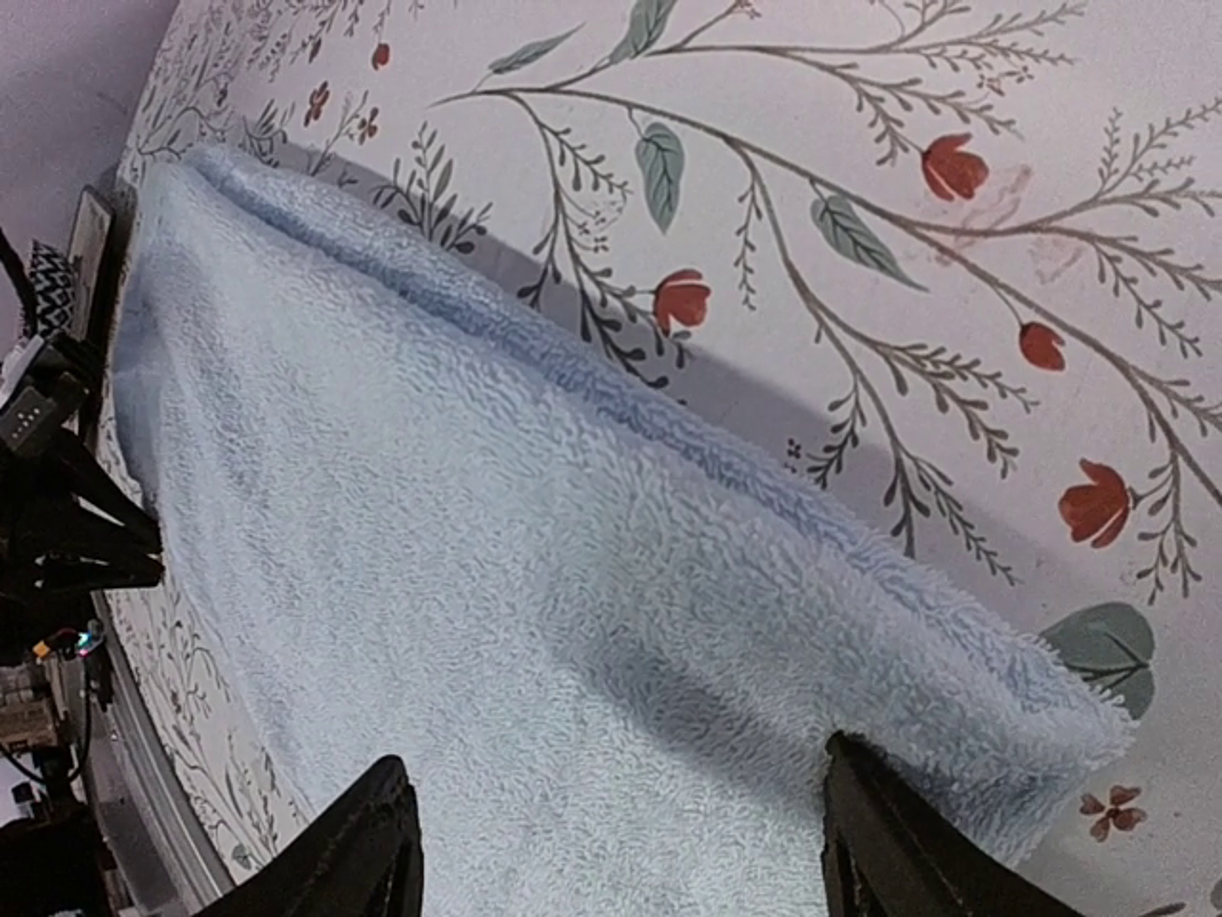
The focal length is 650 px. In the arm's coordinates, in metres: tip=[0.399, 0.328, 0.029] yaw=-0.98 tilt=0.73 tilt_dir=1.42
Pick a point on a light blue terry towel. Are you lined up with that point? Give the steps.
Light blue terry towel: pixel (464, 554)
Spot straight below the gripper: (681, 744)
Offset right in the picture: about -0.052 m
Offset up in the picture: about 0.032 m
Picture right, in the arm's axes = (cos(yaw), sin(yaw)) = (cos(-0.98), sin(-0.98)) = (0.557, -0.830)
Picture up, in the arm's axes = (-sin(yaw), cos(yaw)) = (0.830, 0.557)
Move = offset right * picture right + offset up * picture up = -0.052 * (0.557, -0.830) + 0.032 * (0.830, 0.557) = (-0.002, 0.061) m
New position = tip + move = (0.399, 0.328) + (-0.002, 0.061) = (0.397, 0.389) m
Length of the move = sqrt((-0.002)^2 + 0.061^2) = 0.061 m
Lined up (within 0.02 m)? 0.061 >= 0.02, so no
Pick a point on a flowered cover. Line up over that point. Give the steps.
Flowered cover: pixel (902, 237)
Spot straight below the gripper: (681, 744)
Offset right in the picture: about 0.041 m
Offset up in the picture: about 0.086 m
Picture right, in the arm's axes = (cos(yaw), sin(yaw)) = (cos(-0.98), sin(-0.98)) = (0.557, -0.830)
Picture up, in the arm's axes = (-sin(yaw), cos(yaw)) = (0.830, 0.557)
Move = offset right * picture right + offset up * picture up = 0.041 * (0.557, -0.830) + 0.086 * (0.830, 0.557) = (0.094, 0.014) m
New position = tip + move = (0.399, 0.328) + (0.094, 0.014) = (0.493, 0.342) m
Length of the move = sqrt(0.094^2 + 0.014^2) = 0.095 m
Lined up before the move (within 0.02 m)? 0.095 >= 0.02, so no
